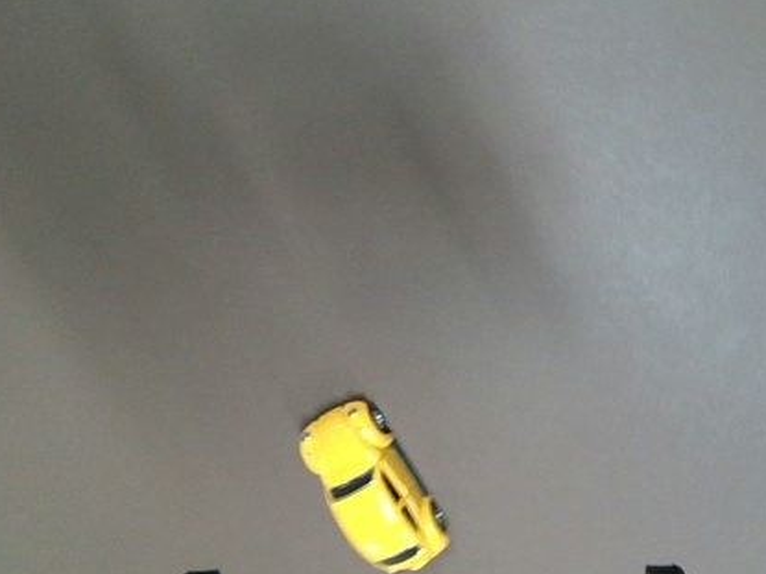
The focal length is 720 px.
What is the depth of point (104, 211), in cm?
39.6
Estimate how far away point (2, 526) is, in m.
0.450
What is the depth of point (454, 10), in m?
0.356
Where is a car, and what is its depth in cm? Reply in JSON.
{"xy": [388, 515], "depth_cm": 38.4}
